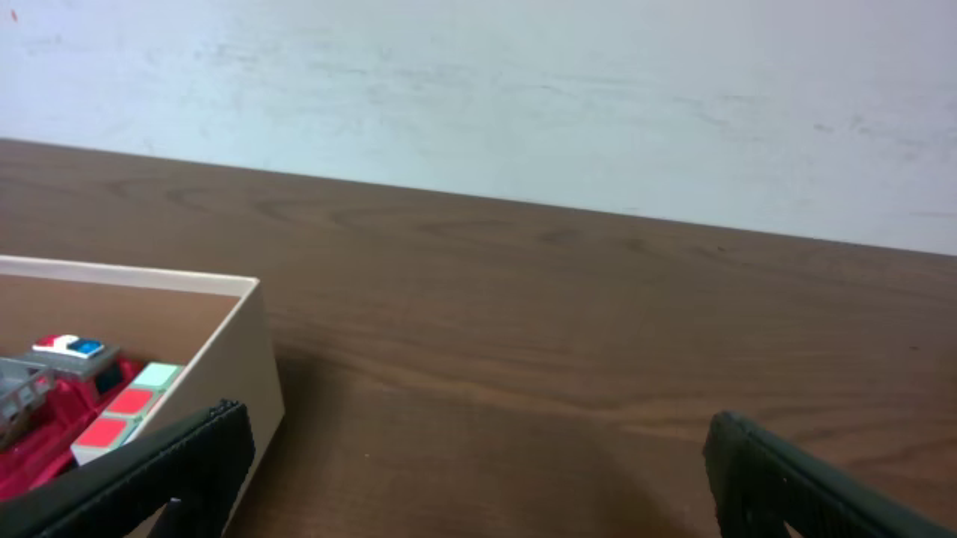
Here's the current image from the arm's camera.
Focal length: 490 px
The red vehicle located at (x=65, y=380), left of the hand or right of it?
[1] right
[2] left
2

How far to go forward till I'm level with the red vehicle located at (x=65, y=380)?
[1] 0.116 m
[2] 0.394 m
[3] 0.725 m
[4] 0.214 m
1

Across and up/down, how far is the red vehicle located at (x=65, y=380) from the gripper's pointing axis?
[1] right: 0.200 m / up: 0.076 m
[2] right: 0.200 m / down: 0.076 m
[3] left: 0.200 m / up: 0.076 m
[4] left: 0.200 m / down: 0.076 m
4

